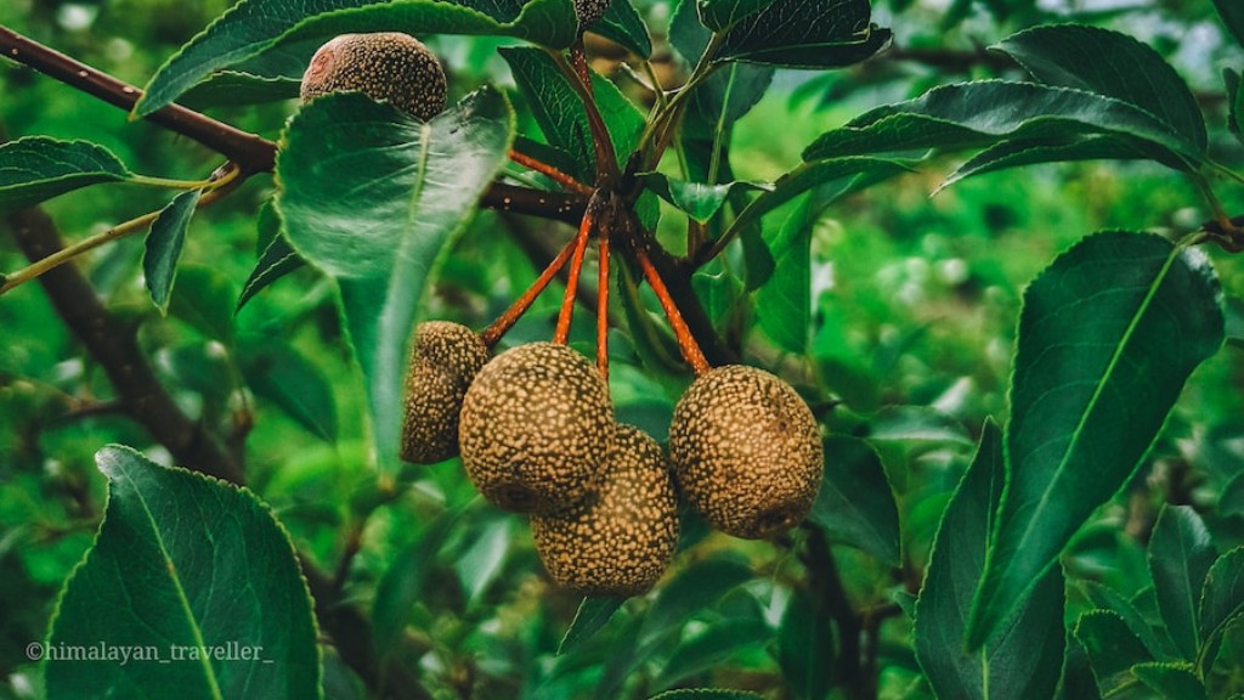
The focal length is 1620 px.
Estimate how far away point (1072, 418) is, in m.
0.25
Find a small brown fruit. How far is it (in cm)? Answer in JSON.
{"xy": [746, 451], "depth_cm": 28.1}
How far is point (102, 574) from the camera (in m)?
0.26
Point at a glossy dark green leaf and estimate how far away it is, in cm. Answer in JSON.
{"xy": [1092, 393], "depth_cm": 25.2}
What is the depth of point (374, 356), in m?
0.22
